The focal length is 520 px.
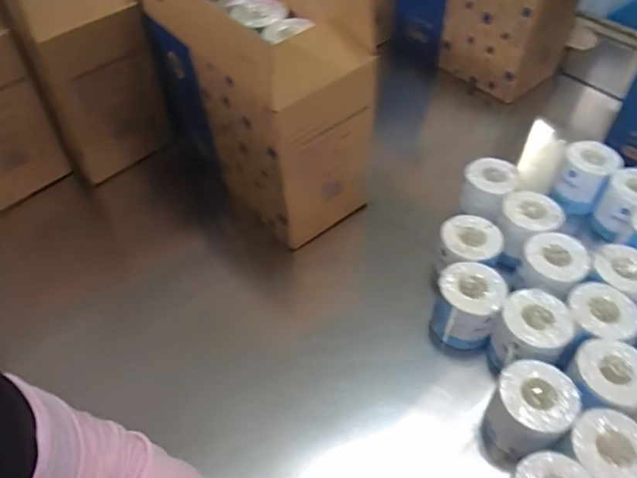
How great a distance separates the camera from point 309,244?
3.313ft

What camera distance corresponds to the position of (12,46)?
881 mm

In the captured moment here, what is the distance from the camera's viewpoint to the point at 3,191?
101.2 cm

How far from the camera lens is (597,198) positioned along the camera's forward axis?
1.016 m

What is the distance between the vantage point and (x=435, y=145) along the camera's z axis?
4.503 feet

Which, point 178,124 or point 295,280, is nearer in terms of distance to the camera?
point 295,280

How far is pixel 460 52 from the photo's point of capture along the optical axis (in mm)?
1357

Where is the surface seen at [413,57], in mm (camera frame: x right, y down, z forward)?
(263, -500, 1444)

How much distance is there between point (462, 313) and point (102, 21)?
775 mm

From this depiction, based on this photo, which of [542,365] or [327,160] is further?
[327,160]

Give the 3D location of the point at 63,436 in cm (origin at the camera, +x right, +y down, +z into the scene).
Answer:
(-14.8, 11.5, 30.4)

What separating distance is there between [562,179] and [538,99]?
1.424ft

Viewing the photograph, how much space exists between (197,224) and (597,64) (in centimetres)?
123.4

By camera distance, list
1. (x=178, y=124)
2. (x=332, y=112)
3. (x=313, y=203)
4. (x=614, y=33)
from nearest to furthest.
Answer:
(x=332, y=112), (x=313, y=203), (x=178, y=124), (x=614, y=33)

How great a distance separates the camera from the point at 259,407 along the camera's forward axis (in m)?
0.892

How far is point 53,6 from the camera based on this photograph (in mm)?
874

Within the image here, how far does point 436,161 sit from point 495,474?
822mm

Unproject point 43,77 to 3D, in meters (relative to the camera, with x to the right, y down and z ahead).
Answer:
(-0.484, -0.285, 0.922)

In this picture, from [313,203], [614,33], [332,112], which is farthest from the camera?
[614,33]

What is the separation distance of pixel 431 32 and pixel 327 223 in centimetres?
67.4

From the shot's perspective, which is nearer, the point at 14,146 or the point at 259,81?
the point at 259,81

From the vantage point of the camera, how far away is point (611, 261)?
33.17 inches

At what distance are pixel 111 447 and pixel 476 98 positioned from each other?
125.5cm
